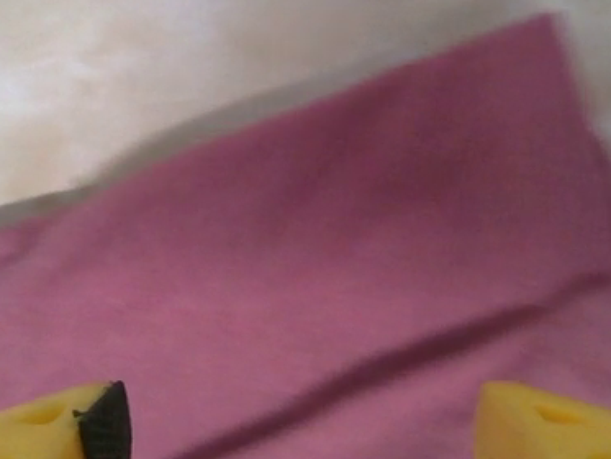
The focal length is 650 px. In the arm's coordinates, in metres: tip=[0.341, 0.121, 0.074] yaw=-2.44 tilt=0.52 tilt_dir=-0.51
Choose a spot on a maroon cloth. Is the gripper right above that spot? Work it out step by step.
Maroon cloth: at (305, 294)
Spot straight below the gripper: (351, 323)
Offset right in the image ≈ -0.011 m
Offset up in the image ≈ 0.007 m
Image right, in the arm's axes = (cos(yaw), sin(yaw)) = (cos(-2.44), sin(-2.44)) = (-0.764, -0.645)
Image up, in the arm's axes = (-sin(yaw), cos(yaw)) = (0.645, -0.764)
Move = offset right × image right + offset up × image up = -0.011 × (-0.764, -0.645) + 0.007 × (0.645, -0.764) = (0.013, 0.002) m
New position = tip + move = (0.341, 0.121) + (0.013, 0.002) = (0.354, 0.123) m
Distance to move = √(0.013² + 0.002²) = 0.013 m
Lined up (within 0.02 m)? 0.013 < 0.02, so yes
